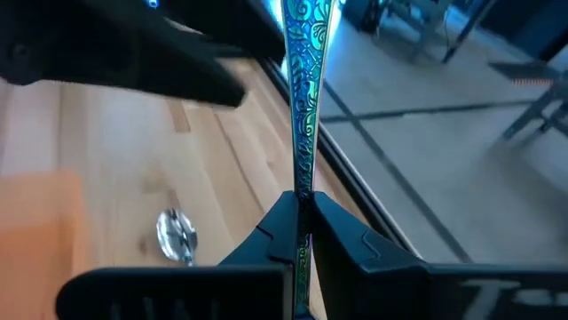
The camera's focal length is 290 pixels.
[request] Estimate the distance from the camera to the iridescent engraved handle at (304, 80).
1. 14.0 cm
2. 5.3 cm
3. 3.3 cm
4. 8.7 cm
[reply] 4
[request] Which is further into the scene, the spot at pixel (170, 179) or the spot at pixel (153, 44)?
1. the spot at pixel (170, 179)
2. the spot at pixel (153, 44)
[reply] 1
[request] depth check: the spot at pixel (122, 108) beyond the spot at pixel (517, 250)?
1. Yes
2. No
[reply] 2
